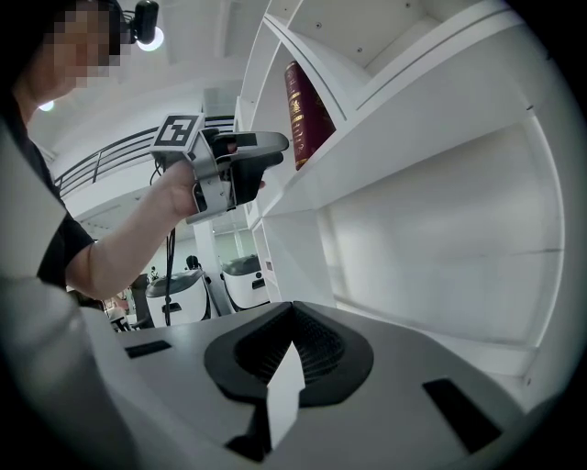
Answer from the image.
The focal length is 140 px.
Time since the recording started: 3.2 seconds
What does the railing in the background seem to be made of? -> It seems to be made of dark metal.
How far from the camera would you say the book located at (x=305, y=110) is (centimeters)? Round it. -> 19 cm.
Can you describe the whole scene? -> A person in a dark top stands on the left, reaching toward a white shelving unit with a hand-held device that has a black-and-white square marker on it. A dark red book stands on an otherwise mostly empty shelf. White machines and a railing can be seen in the bright room behind.
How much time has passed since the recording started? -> 3.2 seconds have passed since the recording started.
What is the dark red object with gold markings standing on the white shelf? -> A hardcover book.
